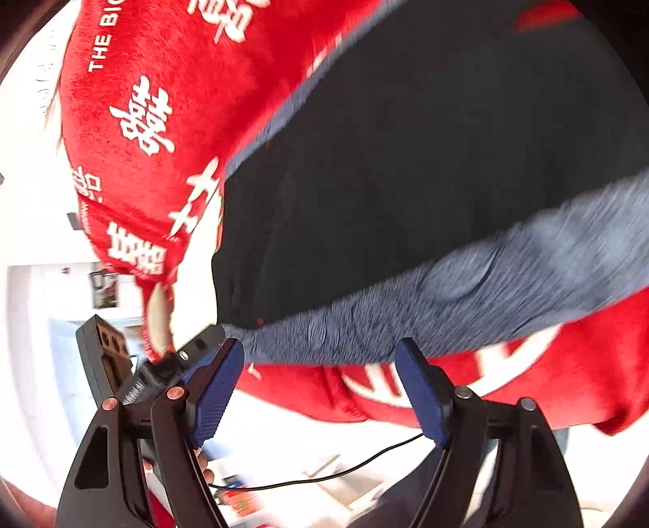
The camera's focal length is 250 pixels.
Query: Between the spot at pixel column 295, row 232 and the spot at pixel column 241, row 169, which is further from where the shot was taken?
Result: The spot at pixel column 241, row 169 is the more distant one.
Query: Next, the distance between the spot at pixel column 340, row 289 and the spot at pixel column 219, row 224. Use centimetres.
Result: 36.5 cm
Query: What depth does the camera see the spot at pixel column 340, row 289 at? Use centimetres.
Result: Roughly 17.2 cm from the viewpoint.
